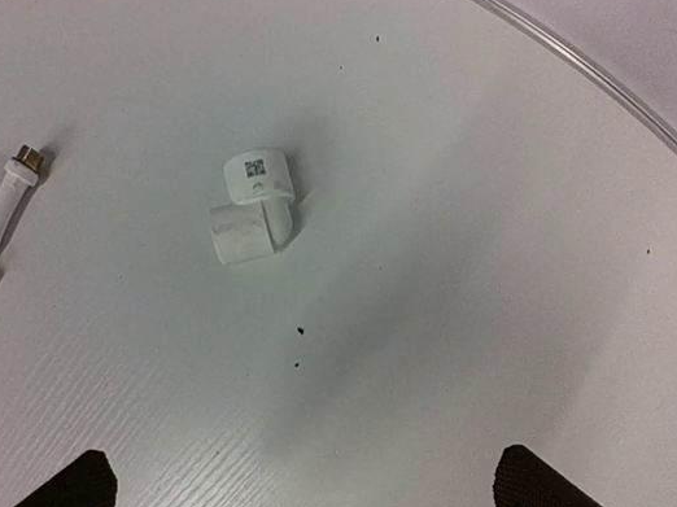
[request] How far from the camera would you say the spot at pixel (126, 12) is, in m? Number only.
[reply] 0.319
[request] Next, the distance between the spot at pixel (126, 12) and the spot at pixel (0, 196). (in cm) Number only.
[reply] 19.3
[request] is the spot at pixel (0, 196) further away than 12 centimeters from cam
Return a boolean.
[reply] True
